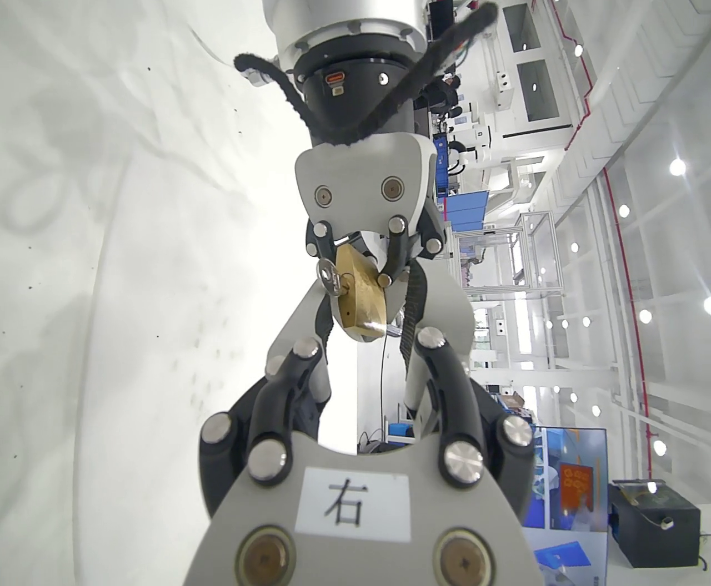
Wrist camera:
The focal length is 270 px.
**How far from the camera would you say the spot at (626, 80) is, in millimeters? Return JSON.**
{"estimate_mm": 3320}

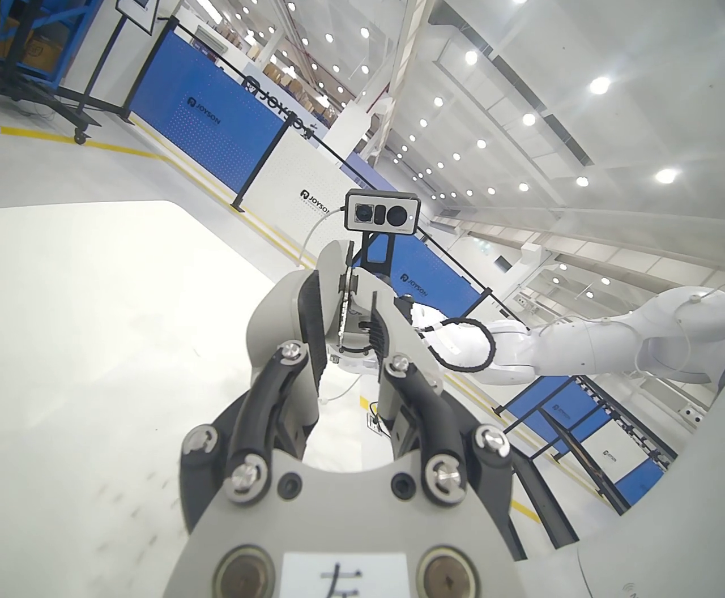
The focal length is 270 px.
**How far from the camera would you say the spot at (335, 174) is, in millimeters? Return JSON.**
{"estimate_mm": 2794}

